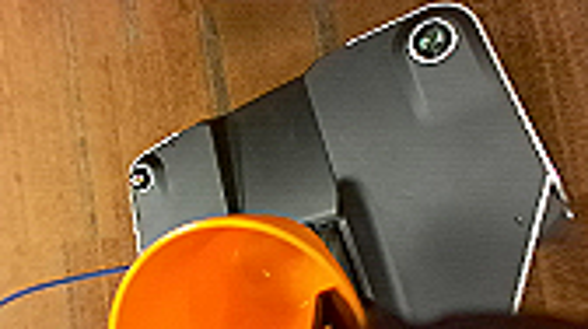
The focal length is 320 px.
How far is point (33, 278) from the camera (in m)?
1.240
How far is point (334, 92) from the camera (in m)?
0.443
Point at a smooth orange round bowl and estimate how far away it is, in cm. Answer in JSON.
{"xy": [236, 271], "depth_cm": 17.3}
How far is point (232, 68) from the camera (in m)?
0.852
